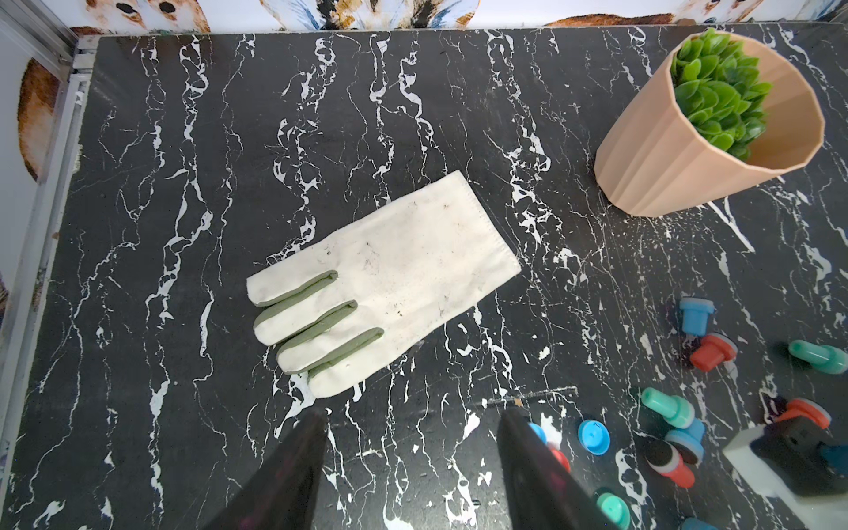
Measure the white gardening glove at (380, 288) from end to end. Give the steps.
Real size ≈ 24.6 cm
Edges: (277, 344), (494, 227)
Size in the image = √((494 - 277)² + (344 - 227)²) = 247 px
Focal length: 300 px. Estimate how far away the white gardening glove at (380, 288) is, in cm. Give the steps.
Distance = focal length × real size / size in the image = 300 × 24.6 / 247 = 29.9 cm
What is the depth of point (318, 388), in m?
0.266
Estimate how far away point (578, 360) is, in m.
0.300
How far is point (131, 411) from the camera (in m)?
0.258
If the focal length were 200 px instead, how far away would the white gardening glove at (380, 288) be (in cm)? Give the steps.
Distance = focal length × real size / size in the image = 200 × 24.6 / 247 = 19.9 cm
